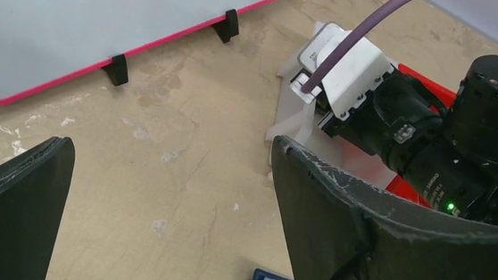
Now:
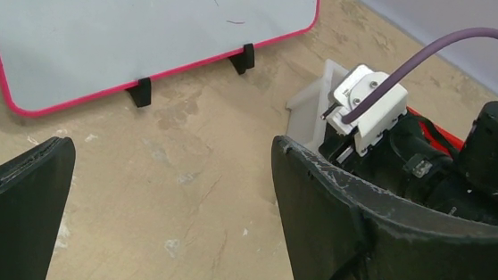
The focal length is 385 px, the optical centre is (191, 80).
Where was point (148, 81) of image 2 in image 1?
[123, 58]
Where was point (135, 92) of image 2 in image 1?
[111, 70]
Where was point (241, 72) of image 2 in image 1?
[226, 40]
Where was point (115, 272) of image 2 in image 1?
[100, 257]
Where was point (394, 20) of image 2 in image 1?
out of view
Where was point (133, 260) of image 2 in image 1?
[119, 244]
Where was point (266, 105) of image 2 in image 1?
[254, 73]
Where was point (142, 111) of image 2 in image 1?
[120, 90]
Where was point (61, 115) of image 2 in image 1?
[32, 100]
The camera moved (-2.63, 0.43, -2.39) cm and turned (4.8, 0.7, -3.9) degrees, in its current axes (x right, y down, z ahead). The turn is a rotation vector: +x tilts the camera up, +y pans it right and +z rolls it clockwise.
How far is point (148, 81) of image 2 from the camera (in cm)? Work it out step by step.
Same point in image 1: (123, 58)
Lens distortion: small
Without the rotation = (123, 58) rotated by (-4.8, -0.7, 3.9) degrees = (119, 86)
Parallax in x = 119 − 148 = -29 px
Pixels from centre = 119 − 191 = -72 px
Depth = (focal length × move right − pixels from centre × move ahead) ÷ parallax = (385 × (-2.63) − (-72) × (-2.39)) ÷ (-29) = (-1012.55 − 172.08) ÷ (-29) = -1184.63 ÷ (-29) = 40.8 cm
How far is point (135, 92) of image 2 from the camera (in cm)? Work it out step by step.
Same point in image 1: (111, 70)
Lens distortion: small
Without the rotation = (111, 70) rotated by (-4.8, -0.7, 3.9) degrees = (106, 97)
Parallax in x = 106 − 135 = -29 px
Pixels from centre = 106 − 191 = -85 px
Depth = (focal length × move right − pixels from centre × move ahead) ÷ parallax = (385 × (-2.63) − (-85) × (-2.39)) ÷ (-29) = (-1012.55 − 203.15) ÷ (-29) = -1215.7 ÷ (-29) = 41.9 cm
